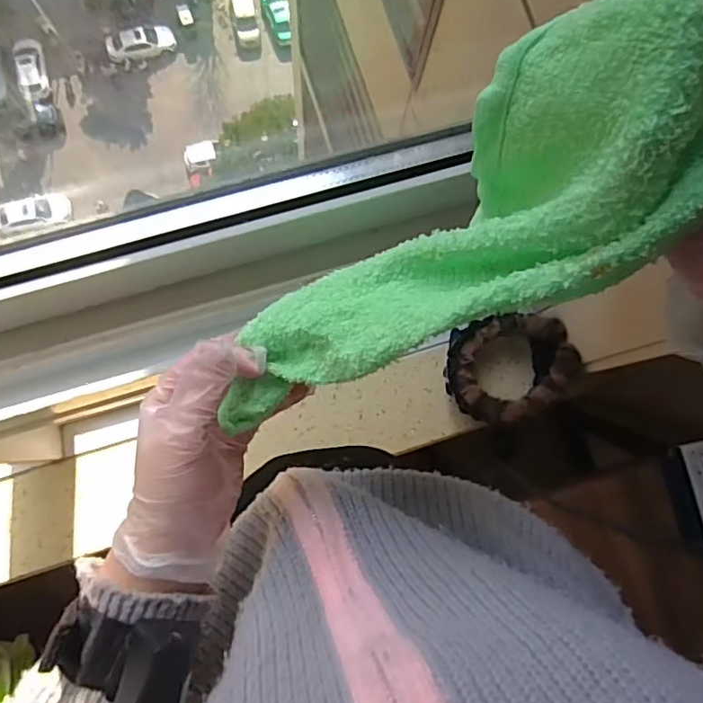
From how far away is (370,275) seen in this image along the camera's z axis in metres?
0.291

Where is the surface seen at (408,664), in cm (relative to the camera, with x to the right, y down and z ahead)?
(2.3, 12.6, 23.2)

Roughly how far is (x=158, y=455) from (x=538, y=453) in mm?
1245

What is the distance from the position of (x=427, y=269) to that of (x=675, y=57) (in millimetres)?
128

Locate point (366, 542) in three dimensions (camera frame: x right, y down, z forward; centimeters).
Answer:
(1.0, 12.0, 36.2)

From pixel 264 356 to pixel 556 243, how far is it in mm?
164

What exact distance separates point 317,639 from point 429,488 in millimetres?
177

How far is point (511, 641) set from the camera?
0.243 meters

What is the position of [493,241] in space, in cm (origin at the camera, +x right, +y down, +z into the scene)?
(5.9, -4.5, 23.6)

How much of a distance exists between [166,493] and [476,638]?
6.56 inches

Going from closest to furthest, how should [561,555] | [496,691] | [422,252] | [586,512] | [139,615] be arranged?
[496,691] < [422,252] < [139,615] < [561,555] < [586,512]

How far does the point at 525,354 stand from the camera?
0.830 m

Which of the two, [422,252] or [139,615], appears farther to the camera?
[139,615]

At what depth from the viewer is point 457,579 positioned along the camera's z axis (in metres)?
0.298

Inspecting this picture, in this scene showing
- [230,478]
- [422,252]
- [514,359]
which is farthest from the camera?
[514,359]

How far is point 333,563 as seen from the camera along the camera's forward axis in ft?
1.177

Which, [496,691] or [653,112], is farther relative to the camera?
[496,691]

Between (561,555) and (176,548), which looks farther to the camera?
(561,555)

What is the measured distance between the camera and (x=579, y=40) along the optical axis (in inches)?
7.91

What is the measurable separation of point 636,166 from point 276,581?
0.286m

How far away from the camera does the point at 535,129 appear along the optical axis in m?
0.229

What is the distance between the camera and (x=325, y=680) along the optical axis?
0.825 ft

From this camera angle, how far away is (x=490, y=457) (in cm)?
142.2
